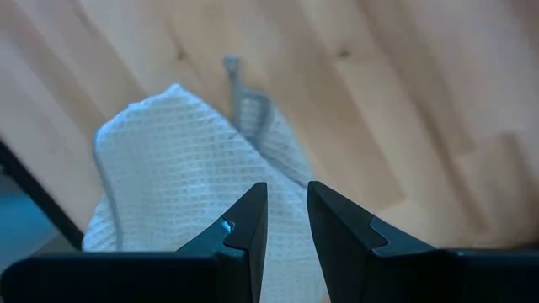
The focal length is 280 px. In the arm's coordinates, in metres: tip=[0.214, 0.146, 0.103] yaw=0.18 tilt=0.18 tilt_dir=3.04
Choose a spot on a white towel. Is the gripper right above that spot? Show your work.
White towel: pixel (182, 162)
Going straight down, the gripper lands at: (308, 131)
Error right in the image: about -0.094 m
Error up in the image: about -0.025 m
Image right, in the arm's axes = (cos(yaw), sin(yaw)) = (cos(0.18), sin(0.18)) = (0.984, 0.179)
Image up, in the arm's axes = (-sin(yaw), cos(yaw)) = (-0.179, 0.984)
Move = error right * image right + error up * image up = -0.094 * (0.984, 0.179) + (-0.025) * (-0.179, 0.984) = (-0.088, -0.041) m
Target = tip + move = (0.214, 0.146) + (-0.088, -0.041) = (0.126, 0.105) m
Distance to move = sqrt((-0.088)^2 + (-0.041)^2) = 0.097 m
Lined up (within 0.02 m)? 0.097 >= 0.02, so no
